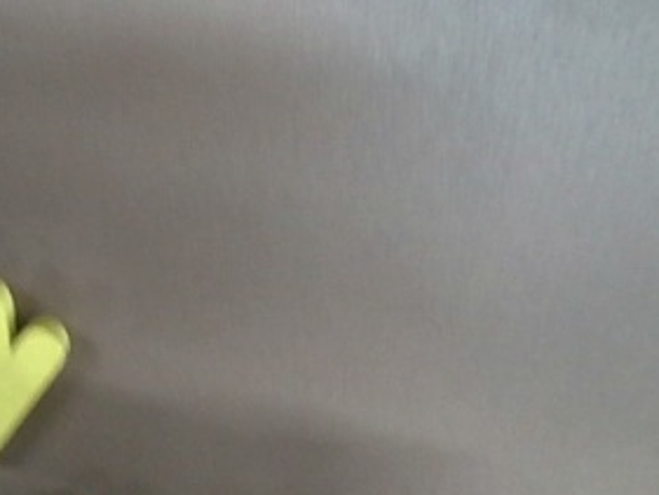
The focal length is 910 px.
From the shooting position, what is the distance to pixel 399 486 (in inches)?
7.16

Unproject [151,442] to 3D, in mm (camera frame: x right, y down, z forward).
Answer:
(-35, 38, 176)

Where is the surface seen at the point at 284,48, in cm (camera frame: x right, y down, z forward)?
(-0.8, -3.6, 16.2)

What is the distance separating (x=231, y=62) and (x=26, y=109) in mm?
38

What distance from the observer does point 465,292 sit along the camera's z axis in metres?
0.175

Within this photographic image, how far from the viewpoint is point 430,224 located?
17.1 cm

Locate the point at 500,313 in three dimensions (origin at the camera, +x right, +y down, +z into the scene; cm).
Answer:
(3.1, 1.2, 17.6)

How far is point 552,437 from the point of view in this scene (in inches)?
7.17

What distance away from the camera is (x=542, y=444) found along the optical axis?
18.2 cm

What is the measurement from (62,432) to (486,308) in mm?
85

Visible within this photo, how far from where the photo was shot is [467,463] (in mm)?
182

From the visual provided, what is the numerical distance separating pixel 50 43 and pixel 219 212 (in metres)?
0.044

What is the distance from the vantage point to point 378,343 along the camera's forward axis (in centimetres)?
17.5

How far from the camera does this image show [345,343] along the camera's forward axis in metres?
0.175

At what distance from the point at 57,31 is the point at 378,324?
8.0 centimetres

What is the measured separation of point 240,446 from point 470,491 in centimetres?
4.5

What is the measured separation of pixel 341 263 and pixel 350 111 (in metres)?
0.028

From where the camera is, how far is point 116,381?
173mm
